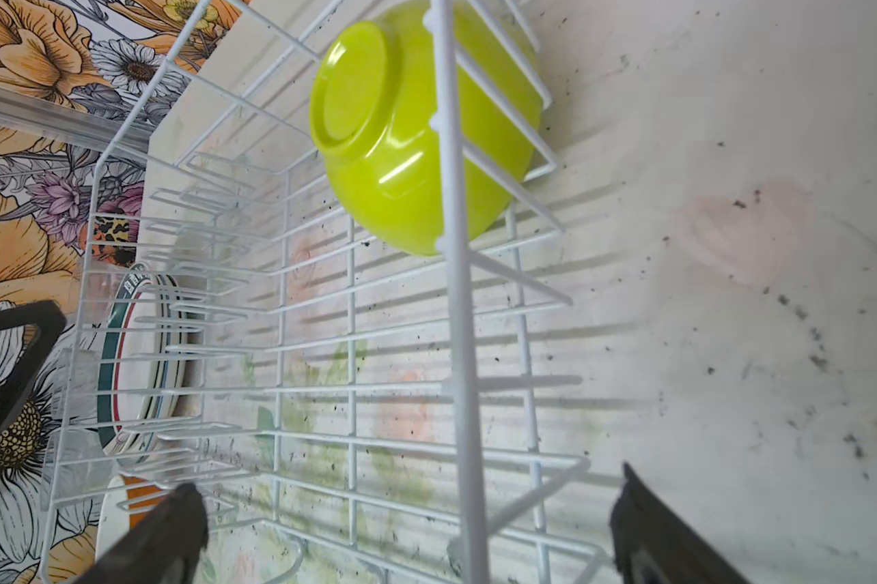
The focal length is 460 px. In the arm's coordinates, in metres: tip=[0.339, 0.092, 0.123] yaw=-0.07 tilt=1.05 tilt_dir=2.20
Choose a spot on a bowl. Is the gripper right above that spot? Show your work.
Bowl: at (404, 125)
Where the gripper would land: (631, 449)
Gap right in the image ≈ -0.039 m
Gap up in the image ≈ 0.110 m
Image right, in the arm's axes = (cos(yaw), sin(yaw)) = (cos(-0.07), sin(-0.07)) = (0.998, -0.070)
Image up, in the arm's axes = (-sin(yaw), cos(yaw)) = (0.070, 0.998)
Move = gap right * image right + gap up * image up = -0.039 * (0.998, -0.070) + 0.110 * (0.070, 0.998) = (-0.031, 0.113) m
Target = tip + move = (0.339, 0.092) + (-0.031, 0.113) = (0.308, 0.205) m
Length of the move = sqrt((-0.031)^2 + 0.113^2) = 0.117 m
Lined up (within 0.02 m)? 0.117 >= 0.02, so no
